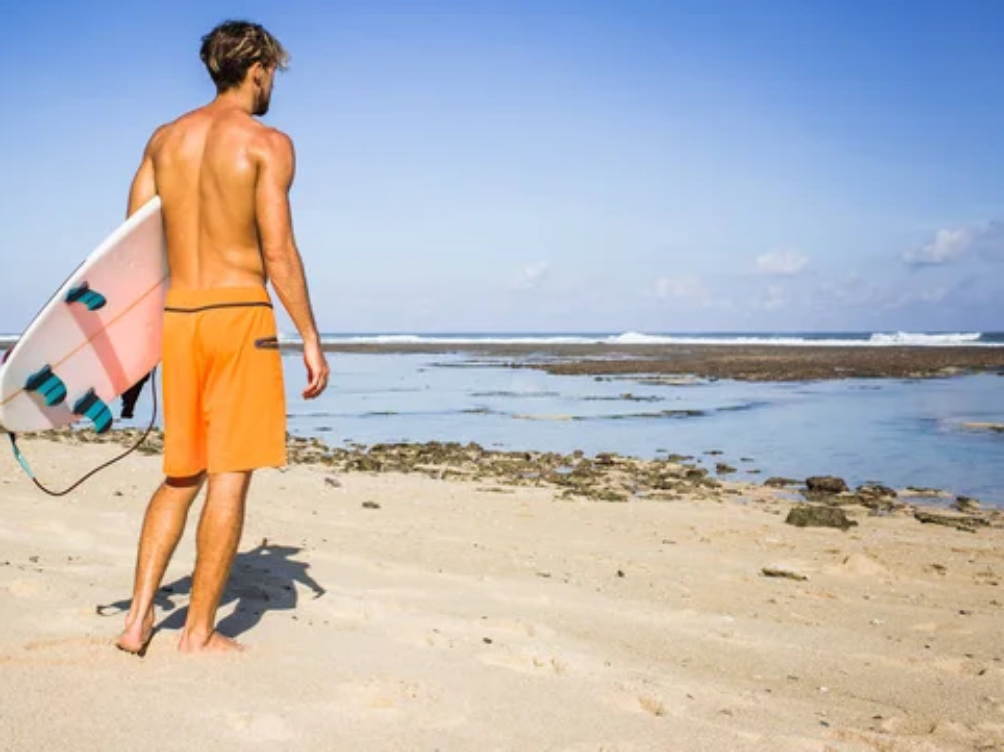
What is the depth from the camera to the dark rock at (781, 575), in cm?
593.4
